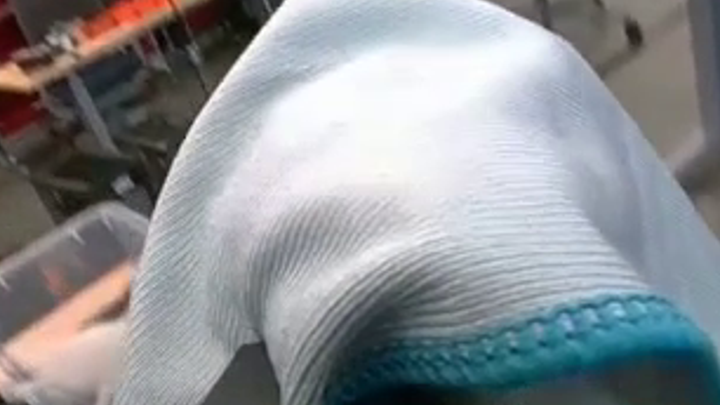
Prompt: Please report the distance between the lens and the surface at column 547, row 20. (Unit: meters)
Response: It's 3.481 meters away.

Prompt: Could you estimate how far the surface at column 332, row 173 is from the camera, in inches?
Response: 4.0 inches from the camera.

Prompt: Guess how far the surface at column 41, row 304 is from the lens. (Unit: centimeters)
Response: About 72.4 centimeters from the camera.

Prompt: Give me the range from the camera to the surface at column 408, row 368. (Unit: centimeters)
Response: Its depth is about 8.3 centimeters.

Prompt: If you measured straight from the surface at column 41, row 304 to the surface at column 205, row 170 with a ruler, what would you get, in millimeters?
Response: Estimated: 681 millimeters.

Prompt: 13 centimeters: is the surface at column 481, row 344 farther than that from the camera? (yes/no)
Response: no

